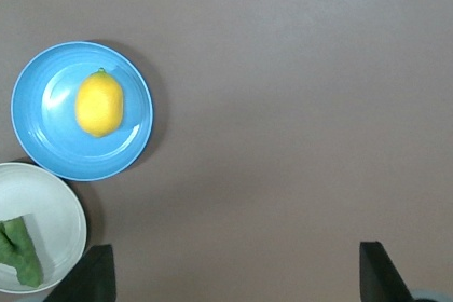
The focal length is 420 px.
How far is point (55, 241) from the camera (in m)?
0.615
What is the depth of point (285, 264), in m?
0.637
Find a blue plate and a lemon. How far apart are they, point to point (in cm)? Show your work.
Blue plate: at (51, 137), depth ≈ 60.2 cm
Lemon: at (98, 106), depth ≈ 54.5 cm
Difference in the image plane ≈ 10.4 cm
Depth difference = 60.2 - 54.5 = 5.7 cm
Distance = sqrt(difference in the image plane^2 + depth difference^2) = sqrt(10.4^2 + 5.7^2) = 11.9 cm
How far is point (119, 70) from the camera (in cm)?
59.4
